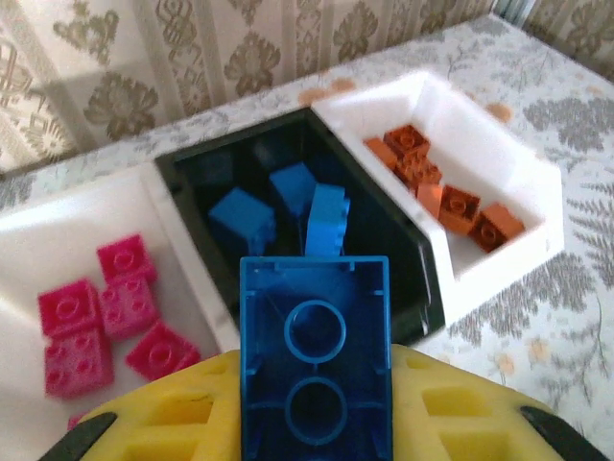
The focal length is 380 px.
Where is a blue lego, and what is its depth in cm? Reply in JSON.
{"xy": [317, 378], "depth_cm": 7.6}
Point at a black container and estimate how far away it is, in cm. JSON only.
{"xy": [201, 173], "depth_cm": 26.1}
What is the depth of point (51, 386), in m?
0.214
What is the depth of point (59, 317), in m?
0.235
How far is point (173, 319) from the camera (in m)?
0.261
